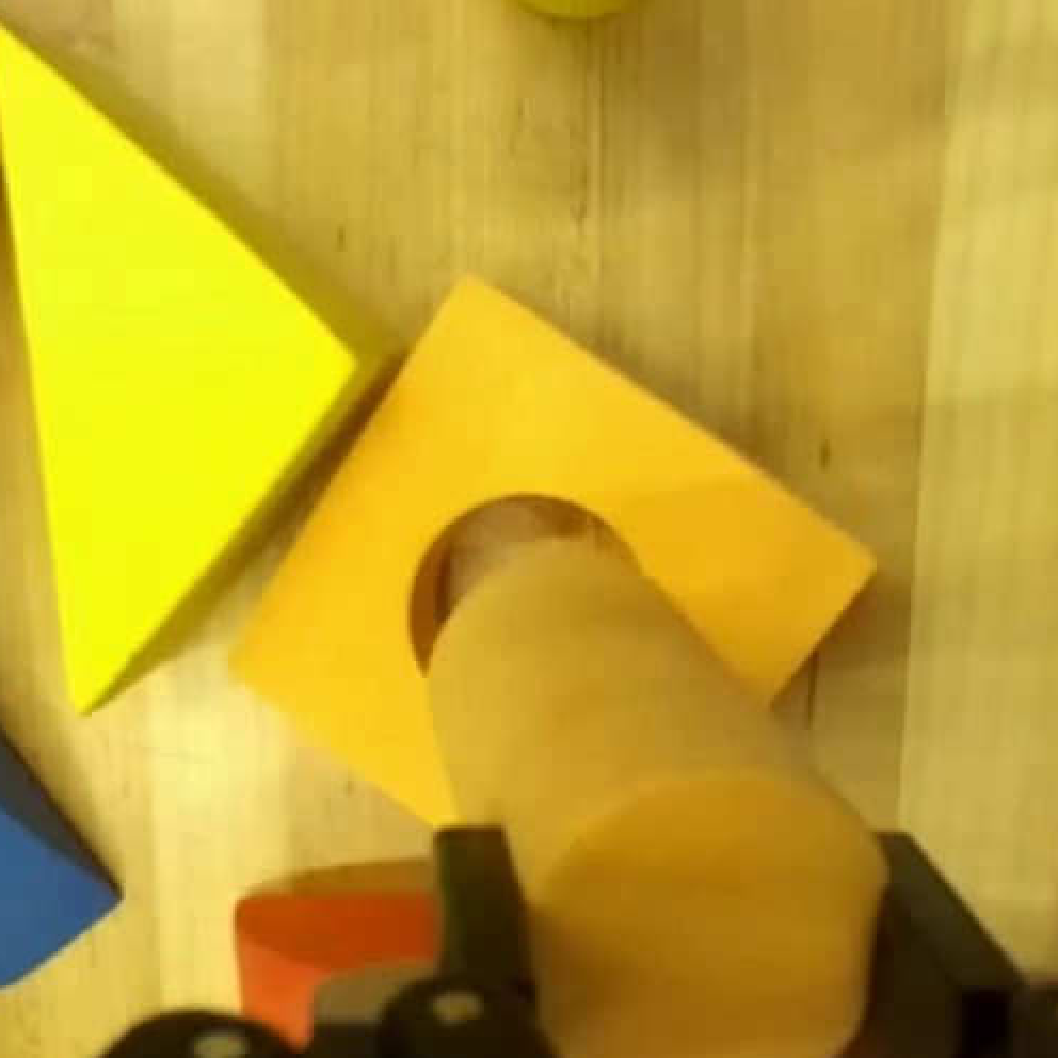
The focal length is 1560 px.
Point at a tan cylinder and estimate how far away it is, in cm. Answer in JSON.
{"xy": [698, 862], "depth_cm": 14.8}
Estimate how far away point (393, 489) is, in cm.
24.4
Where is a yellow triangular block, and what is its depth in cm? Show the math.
Pixel: (203, 365)
Opposite edges: (30, 370), (371, 327)
Size in pixels = sqrt((371 - 30)**2 + (370 - 327)**2) = 344 px
Real size ~ 5.2 cm
Depth = focal length * real size / size in pixels = 1560 * 5.2 / 344 = 23.6 cm
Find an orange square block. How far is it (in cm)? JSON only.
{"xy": [508, 419], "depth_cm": 23.7}
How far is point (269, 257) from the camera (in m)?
0.232
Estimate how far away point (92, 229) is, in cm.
22.9
